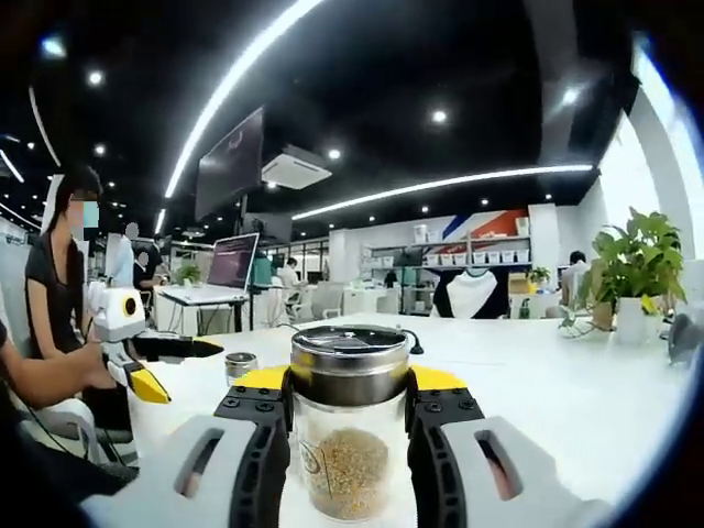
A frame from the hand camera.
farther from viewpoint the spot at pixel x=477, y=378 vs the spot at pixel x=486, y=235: the spot at pixel x=486, y=235
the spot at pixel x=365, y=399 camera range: 0.08 meters
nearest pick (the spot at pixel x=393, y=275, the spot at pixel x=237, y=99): the spot at pixel x=237, y=99
